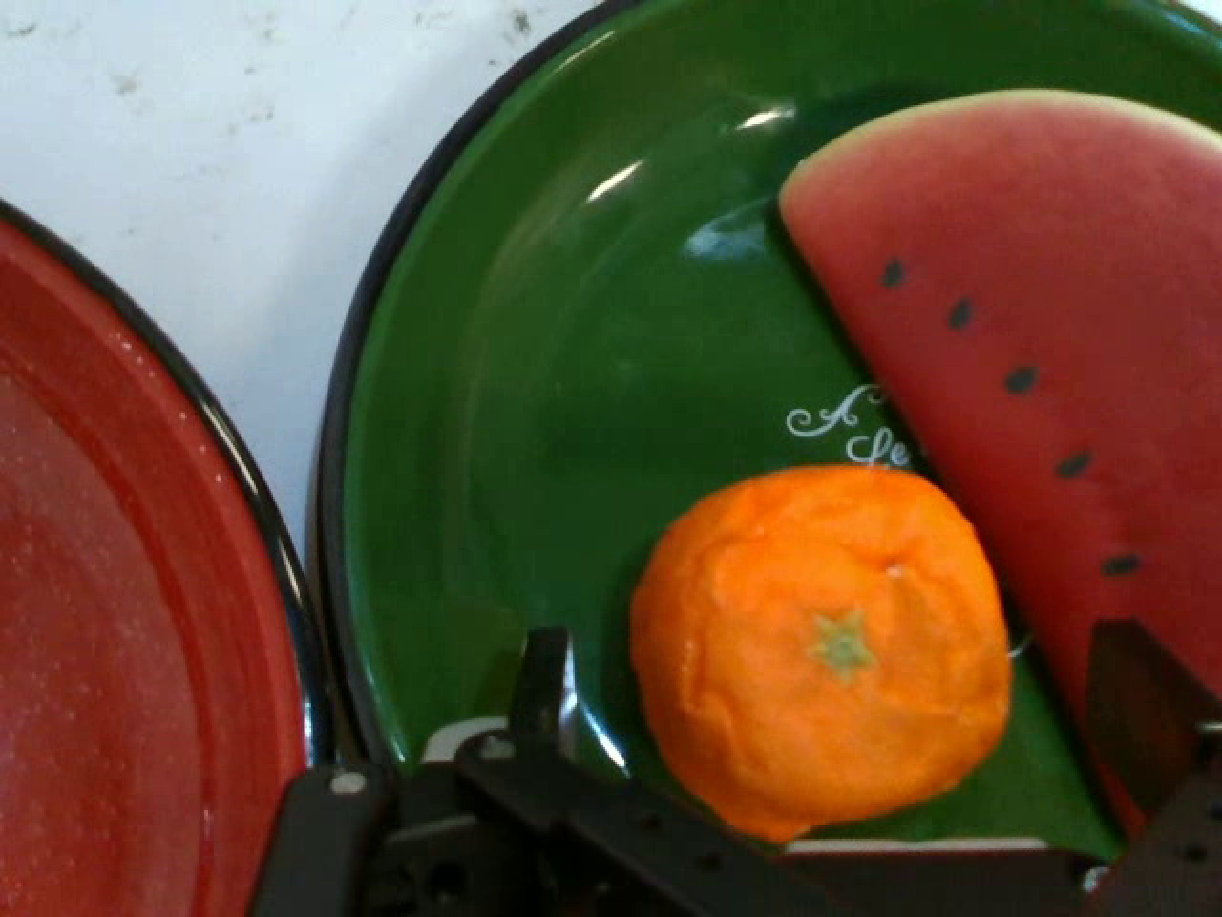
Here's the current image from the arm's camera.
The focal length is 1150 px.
Hey, how wide's the orange at x=821, y=654, in meters?
0.059
the depth at the watermelon slice at x=1012, y=247, in meters?
0.214
Please identify which of the green plate at x=592, y=339 and the orange at x=821, y=654 is nearest the camera.
orange
